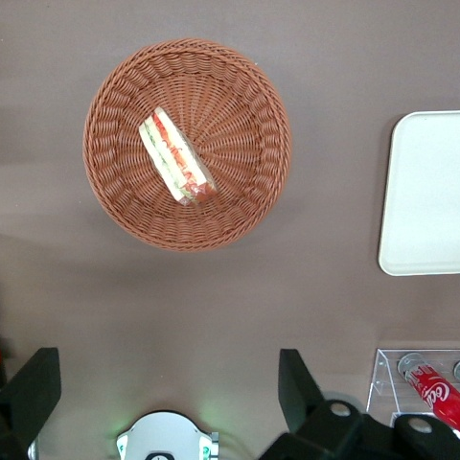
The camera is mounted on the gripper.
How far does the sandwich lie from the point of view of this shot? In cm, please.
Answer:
about 48.4 cm
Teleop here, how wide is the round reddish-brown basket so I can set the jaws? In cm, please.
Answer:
about 29.1 cm
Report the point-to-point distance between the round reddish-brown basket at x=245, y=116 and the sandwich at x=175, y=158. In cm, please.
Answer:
about 14.1 cm
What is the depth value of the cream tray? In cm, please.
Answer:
about 59.4 cm
